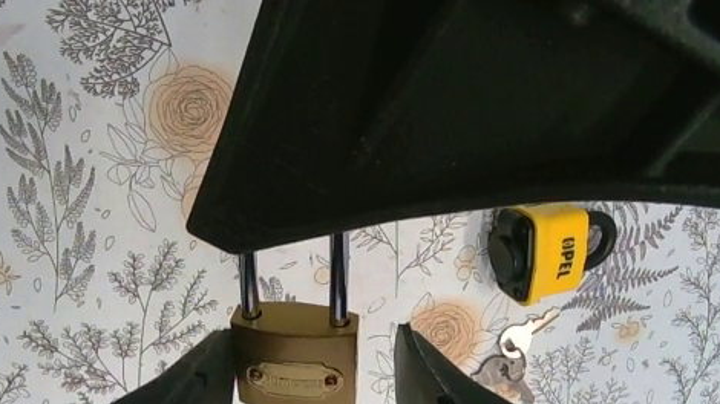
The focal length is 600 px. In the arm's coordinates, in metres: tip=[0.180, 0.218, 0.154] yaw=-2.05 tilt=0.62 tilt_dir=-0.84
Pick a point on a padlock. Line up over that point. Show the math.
Padlock: at (294, 349)
Where the gripper would land: (315, 341)
Gap right in the picture ≈ -0.007 m
Gap up in the picture ≈ 0.003 m
Picture right, in the arm's axes = (cos(yaw), sin(yaw)) = (cos(-2.05), sin(-2.05)) = (-0.461, -0.887)
Picture up, in the arm's axes = (-sin(yaw), cos(yaw)) = (0.887, -0.461)
Move = gap right × picture right + gap up × picture up = -0.007 × (-0.461, -0.887) + 0.003 × (0.887, -0.461) = (0.006, 0.005) m
New position = tip + move = (0.180, 0.218) + (0.006, 0.005) = (0.186, 0.223) m
Distance to move = √(0.006² + 0.005²) = 0.008 m
Lined up already (within 0.02 m)? 0.008 < 0.02, so yes
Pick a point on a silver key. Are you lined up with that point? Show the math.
Silver key: at (515, 337)
Where the gripper would land: (315, 341)
Gap right in the picture ≈ 0.147 m
Gap up in the picture ≈ -0.076 m
Picture right, in the arm's axes = (cos(yaw), sin(yaw)) = (cos(-2.05), sin(-2.05)) = (-0.461, -0.887)
Picture up, in the arm's axes = (-sin(yaw), cos(yaw)) = (0.887, -0.461)
Move = gap right × picture right + gap up × picture up = 0.147 × (-0.461, -0.887) + (-0.076) × (0.887, -0.461) = (-0.135, -0.095) m
New position = tip + move = (0.180, 0.218) + (-0.135, -0.095) = (0.045, 0.123) m
Distance to move = √((-0.135)² + (-0.095)²) = 0.165 m
Lined up (within 0.02 m)? 0.165 ≥ 0.02, so no
